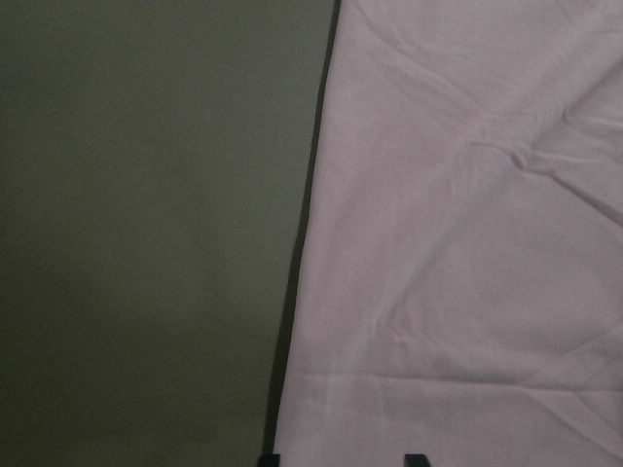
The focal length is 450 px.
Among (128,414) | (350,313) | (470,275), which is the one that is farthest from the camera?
(470,275)

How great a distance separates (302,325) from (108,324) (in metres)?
0.084

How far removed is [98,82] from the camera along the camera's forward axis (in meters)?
0.210

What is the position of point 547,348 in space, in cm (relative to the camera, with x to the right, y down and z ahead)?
(12.6, 6.0, 24.1)

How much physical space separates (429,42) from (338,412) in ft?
0.679

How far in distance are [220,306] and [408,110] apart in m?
0.146

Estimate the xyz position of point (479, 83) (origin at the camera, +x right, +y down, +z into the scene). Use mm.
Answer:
(97, -89, 263)

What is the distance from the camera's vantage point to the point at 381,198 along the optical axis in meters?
0.236

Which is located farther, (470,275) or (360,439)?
(470,275)

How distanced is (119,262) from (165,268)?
0.064 ft

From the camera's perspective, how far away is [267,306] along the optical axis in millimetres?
209

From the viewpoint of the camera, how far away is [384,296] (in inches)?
8.78

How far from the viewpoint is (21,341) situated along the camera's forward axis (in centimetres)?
18.2

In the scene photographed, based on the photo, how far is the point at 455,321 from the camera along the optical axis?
0.231 m

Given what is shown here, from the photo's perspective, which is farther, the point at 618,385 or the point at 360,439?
the point at 618,385

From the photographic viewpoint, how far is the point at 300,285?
0.216 m

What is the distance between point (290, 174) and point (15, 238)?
123 millimetres

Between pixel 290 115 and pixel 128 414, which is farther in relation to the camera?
pixel 290 115

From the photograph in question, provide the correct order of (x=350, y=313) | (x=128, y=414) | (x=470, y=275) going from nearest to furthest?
(x=128, y=414)
(x=350, y=313)
(x=470, y=275)

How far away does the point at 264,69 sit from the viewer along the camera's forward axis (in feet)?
0.758

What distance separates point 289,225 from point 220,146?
50 millimetres

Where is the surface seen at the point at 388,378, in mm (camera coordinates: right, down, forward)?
(37, 68, 216)

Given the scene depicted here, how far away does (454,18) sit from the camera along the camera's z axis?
0.879ft
